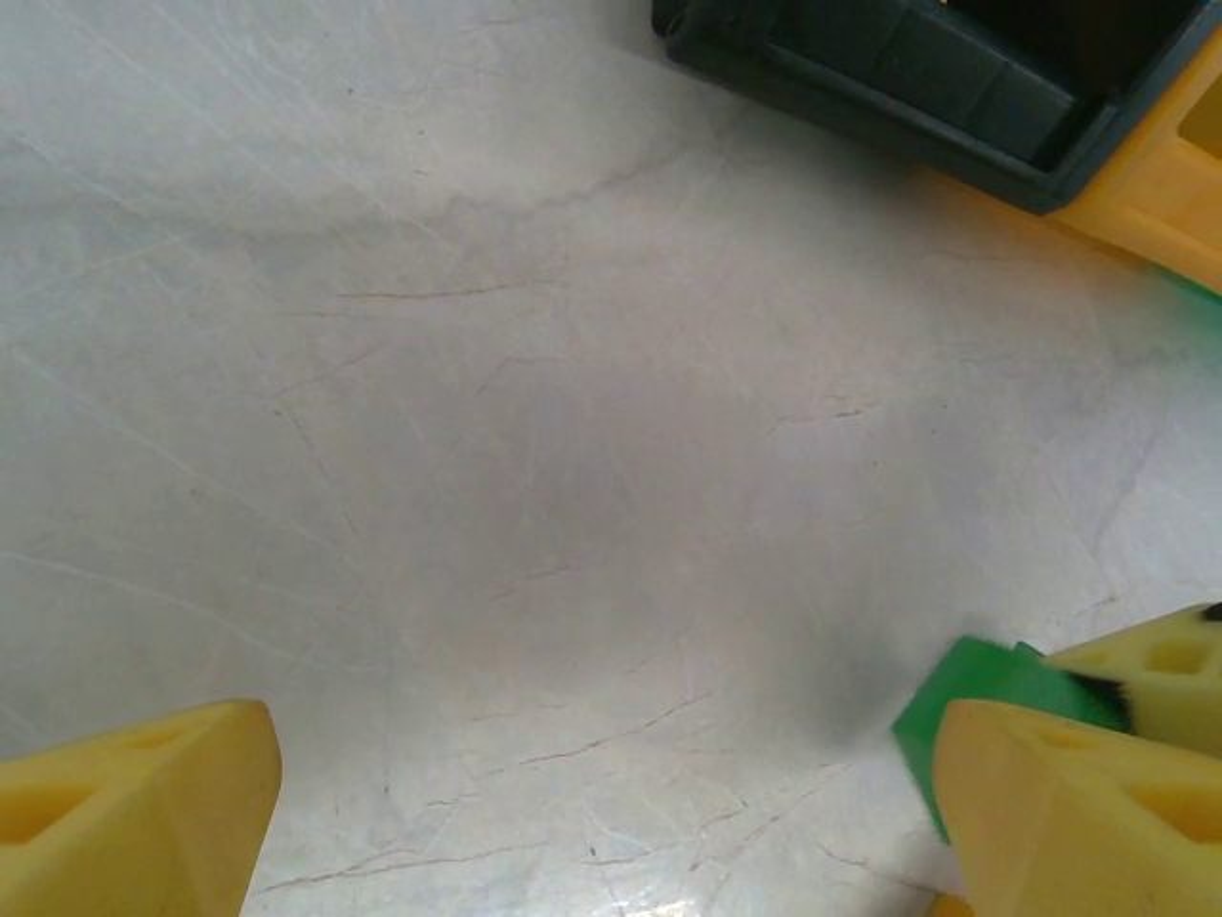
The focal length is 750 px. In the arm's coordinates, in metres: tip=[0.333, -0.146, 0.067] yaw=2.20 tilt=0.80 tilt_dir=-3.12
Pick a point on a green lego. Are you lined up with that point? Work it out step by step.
Green lego: pixel (978, 669)
Going straight down, the gripper lands at: (466, 700)
Offset right in the picture ≈ 0.106 m
Offset up in the picture ≈ 0.001 m
Picture right, in the arm's axes = (cos(yaw), sin(yaw)) = (cos(2.20), sin(2.20)) = (-0.589, 0.808)
Picture up, in the arm's axes = (-sin(yaw), cos(yaw)) = (-0.808, -0.589)
Move = offset right * picture right + offset up * picture up = 0.106 * (-0.589, 0.808) + 0.001 * (-0.808, -0.589) = (-0.063, 0.085) m
New position = tip + move = (0.333, -0.146) + (-0.063, 0.085) = (0.270, -0.061) m
Length of the move = sqrt((-0.063)^2 + 0.085^2) = 0.106 m
Lined up (within 0.02 m)? 0.106 >= 0.02, so no
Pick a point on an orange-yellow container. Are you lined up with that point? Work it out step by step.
Orange-yellow container: pixel (1152, 201)
Going straight down, the gripper lands at: (466, 700)
Offset right in the picture ≈ 0.172 m
Offset up in the picture ≈ 0.120 m
Picture right, in the arm's axes = (cos(yaw), sin(yaw)) = (cos(2.20), sin(2.20)) = (-0.589, 0.808)
Picture up, in the arm's axes = (-sin(yaw), cos(yaw)) = (-0.808, -0.589)
Move = offset right * picture right + offset up * picture up = 0.172 * (-0.589, 0.808) + 0.120 * (-0.808, -0.589) = (-0.198, 0.068) m
New position = tip + move = (0.333, -0.146) + (-0.198, 0.068) = (0.135, -0.078) m
Length of the move = sqrt((-0.198)^2 + 0.068^2) = 0.209 m
Lined up (within 0.02 m)? 0.209 >= 0.02, so no
